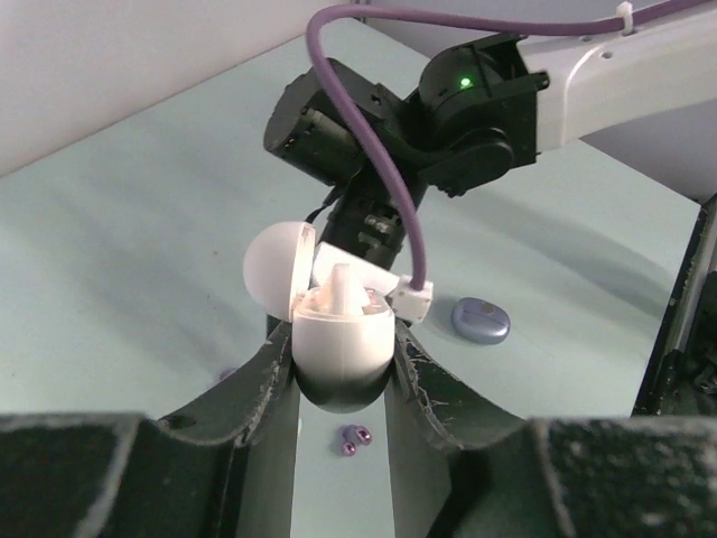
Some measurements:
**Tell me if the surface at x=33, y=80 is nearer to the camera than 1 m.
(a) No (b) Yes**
(b)

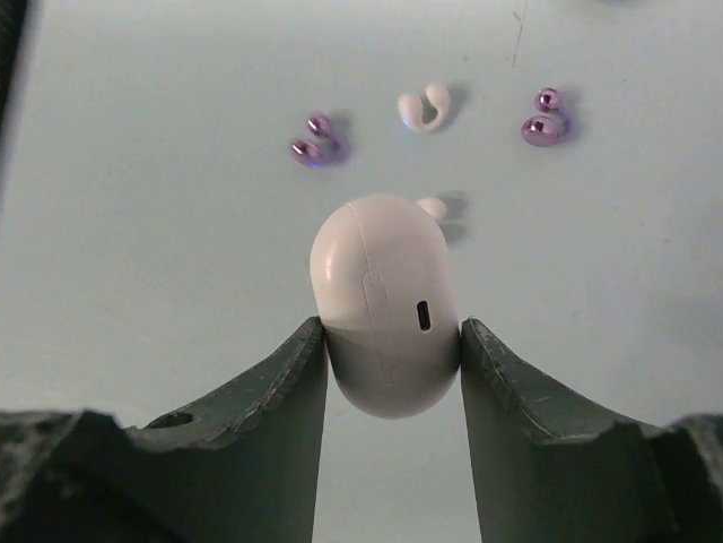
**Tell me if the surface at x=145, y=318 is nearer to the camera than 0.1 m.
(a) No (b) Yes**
(a)

